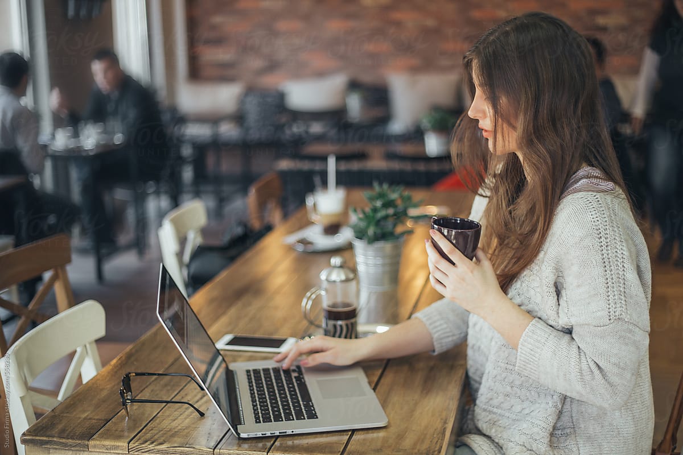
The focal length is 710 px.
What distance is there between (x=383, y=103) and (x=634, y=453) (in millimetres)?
5961

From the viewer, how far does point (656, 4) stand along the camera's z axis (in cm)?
648

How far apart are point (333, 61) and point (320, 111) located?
59 cm

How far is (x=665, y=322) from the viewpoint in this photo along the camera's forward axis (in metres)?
3.09

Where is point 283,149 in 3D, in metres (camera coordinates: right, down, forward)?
(-0.54, -0.72, 6.53)

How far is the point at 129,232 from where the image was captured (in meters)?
5.31

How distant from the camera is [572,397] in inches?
47.3

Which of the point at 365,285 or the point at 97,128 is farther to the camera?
the point at 97,128

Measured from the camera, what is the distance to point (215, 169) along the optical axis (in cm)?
697

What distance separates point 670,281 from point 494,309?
2966 millimetres

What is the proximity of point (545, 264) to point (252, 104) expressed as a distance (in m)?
6.03

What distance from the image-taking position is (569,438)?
122 cm

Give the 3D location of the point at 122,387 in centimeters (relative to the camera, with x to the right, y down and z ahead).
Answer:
(-38, 27, 121)

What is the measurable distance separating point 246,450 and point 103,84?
449 centimetres

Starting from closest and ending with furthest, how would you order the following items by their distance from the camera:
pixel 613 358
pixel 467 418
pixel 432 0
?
pixel 613 358, pixel 467 418, pixel 432 0

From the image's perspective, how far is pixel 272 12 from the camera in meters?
7.11

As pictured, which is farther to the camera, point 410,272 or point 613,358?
point 410,272

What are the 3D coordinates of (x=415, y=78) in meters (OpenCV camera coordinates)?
(0.70, -1.41, 6.68)

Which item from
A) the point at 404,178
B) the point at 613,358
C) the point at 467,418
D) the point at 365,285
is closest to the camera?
the point at 613,358

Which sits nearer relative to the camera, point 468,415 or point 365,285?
point 468,415

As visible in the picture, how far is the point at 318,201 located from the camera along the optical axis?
2.33 meters

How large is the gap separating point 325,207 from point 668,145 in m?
2.46

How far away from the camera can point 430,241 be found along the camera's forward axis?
1.14 metres
